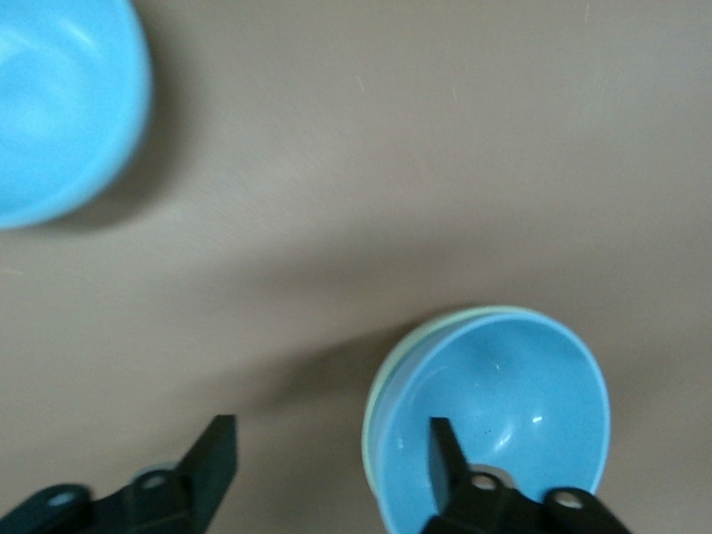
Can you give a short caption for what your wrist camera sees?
Robot gripper at stacked bowls
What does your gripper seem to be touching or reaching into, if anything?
A blue bowl
Measure the pale green round bowl @ (378, 386) to the point at (382, 228), straight line. Measure in cm.
around 9.2 cm
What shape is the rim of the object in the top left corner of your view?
Round
